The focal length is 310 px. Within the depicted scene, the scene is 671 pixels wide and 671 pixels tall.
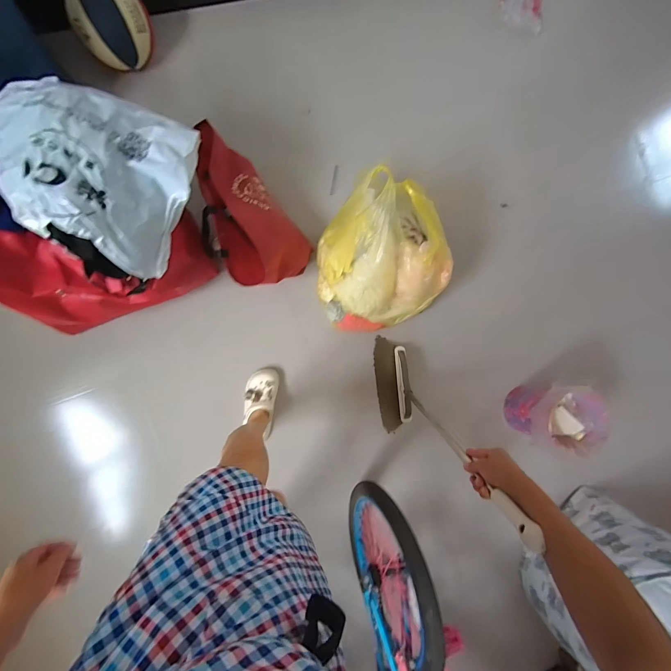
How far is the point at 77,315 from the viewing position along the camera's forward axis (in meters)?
0.876

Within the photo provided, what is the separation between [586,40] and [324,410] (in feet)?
6.920

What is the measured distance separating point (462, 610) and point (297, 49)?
2.363m

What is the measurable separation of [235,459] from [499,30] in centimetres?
183.8

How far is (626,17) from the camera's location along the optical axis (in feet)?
4.599

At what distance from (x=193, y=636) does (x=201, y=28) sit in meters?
1.528

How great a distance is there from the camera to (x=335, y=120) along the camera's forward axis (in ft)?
3.961

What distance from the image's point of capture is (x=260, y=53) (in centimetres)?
111.2

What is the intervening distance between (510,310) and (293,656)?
4.328 feet

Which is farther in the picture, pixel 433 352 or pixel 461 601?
pixel 461 601

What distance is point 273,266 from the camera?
0.922m

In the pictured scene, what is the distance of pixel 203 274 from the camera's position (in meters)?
1.077

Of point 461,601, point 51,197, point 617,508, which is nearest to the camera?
point 51,197

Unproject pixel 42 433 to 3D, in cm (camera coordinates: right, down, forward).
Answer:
(-140.9, 47.2, 151.4)

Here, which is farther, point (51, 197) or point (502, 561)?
point (502, 561)

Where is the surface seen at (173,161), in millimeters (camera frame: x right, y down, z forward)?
(-356, -383, 691)

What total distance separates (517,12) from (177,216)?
154.5 cm

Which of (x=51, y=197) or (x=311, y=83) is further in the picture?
(x=311, y=83)

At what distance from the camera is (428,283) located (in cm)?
101.7

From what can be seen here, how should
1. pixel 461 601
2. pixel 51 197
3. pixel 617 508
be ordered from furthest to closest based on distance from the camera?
pixel 461 601 > pixel 617 508 > pixel 51 197

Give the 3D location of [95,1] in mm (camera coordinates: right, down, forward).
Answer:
(-638, -889, 836)

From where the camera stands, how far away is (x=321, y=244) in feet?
3.538

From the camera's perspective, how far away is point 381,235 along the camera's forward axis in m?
0.912
